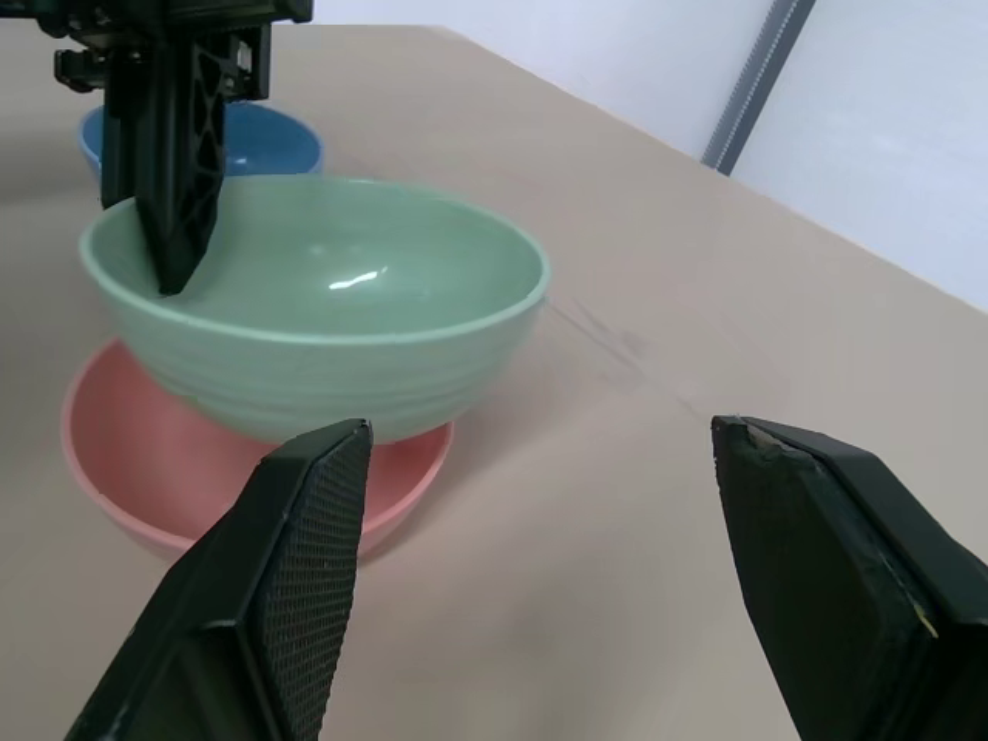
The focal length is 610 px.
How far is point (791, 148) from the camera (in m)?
0.89
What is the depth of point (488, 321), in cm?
16.9
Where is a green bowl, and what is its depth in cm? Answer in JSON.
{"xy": [341, 300], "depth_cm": 25.3}
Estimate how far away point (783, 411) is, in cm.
37.6
